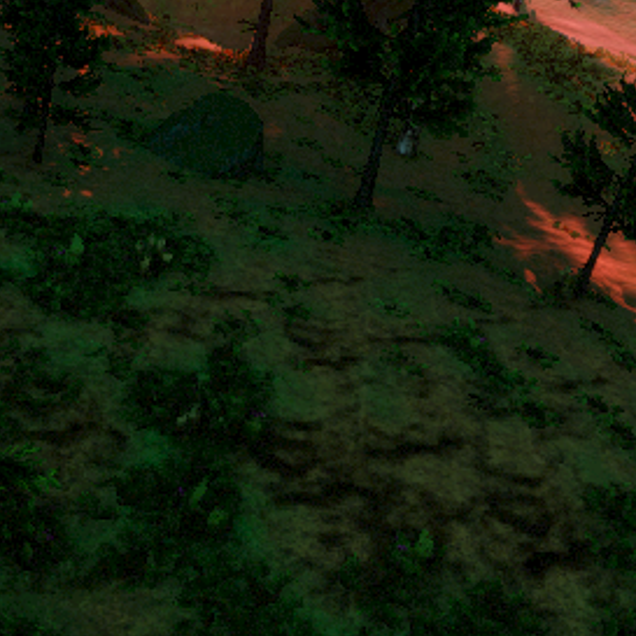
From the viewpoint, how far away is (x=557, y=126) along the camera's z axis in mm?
25010

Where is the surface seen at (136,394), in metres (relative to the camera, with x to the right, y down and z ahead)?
(-2.25, 0.90, 9.61)

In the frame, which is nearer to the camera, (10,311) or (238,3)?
(10,311)

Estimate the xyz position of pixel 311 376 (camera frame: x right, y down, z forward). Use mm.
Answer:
(-83, 783, 10990)

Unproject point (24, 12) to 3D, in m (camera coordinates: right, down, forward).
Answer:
(-6.21, -6.52, 15.51)

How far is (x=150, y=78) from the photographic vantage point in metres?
20.9

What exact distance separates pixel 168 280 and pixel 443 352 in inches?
186

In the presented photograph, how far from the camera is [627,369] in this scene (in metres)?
13.9

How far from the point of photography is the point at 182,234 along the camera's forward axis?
14.0m

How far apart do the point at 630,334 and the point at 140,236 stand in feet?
33.2

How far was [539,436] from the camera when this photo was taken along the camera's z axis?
11.0 m

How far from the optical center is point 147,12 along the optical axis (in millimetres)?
32541

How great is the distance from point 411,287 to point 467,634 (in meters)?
7.97

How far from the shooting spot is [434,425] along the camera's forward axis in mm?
10646

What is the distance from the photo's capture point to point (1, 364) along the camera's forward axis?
31.3 ft

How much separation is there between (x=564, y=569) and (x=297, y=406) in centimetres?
384

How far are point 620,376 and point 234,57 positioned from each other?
2168cm

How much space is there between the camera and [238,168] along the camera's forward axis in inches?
704

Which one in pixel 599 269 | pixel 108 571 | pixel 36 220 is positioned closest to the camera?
pixel 108 571

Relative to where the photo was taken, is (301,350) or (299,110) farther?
(299,110)

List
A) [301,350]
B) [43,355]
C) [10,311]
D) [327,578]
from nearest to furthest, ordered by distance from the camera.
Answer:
[327,578]
[43,355]
[10,311]
[301,350]

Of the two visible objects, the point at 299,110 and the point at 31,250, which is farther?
the point at 299,110

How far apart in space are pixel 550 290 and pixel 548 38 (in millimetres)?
20645
